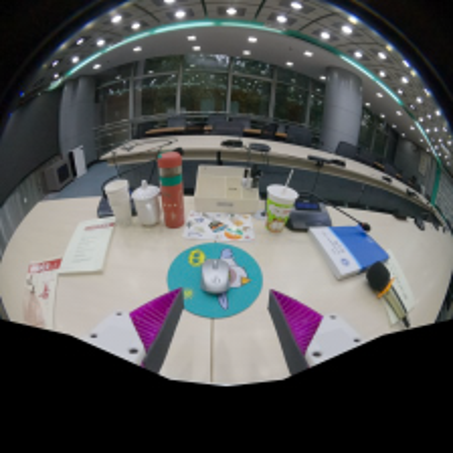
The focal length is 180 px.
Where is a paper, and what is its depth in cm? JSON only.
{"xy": [223, 227], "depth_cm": 55.1}
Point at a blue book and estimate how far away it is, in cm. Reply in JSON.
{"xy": [348, 251], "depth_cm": 44.8}
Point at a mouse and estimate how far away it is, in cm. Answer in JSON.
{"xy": [215, 272], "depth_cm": 36.5}
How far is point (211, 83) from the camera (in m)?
3.652
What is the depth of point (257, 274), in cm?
40.8
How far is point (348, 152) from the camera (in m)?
2.717
